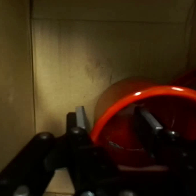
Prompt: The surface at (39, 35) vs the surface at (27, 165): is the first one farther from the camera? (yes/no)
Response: Yes.

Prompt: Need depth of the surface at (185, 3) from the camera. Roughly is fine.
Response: 0.19 m or so.

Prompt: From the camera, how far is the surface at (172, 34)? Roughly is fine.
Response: Roughly 0.20 m from the viewpoint.

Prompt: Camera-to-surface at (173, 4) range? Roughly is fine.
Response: 0.19 m, roughly.

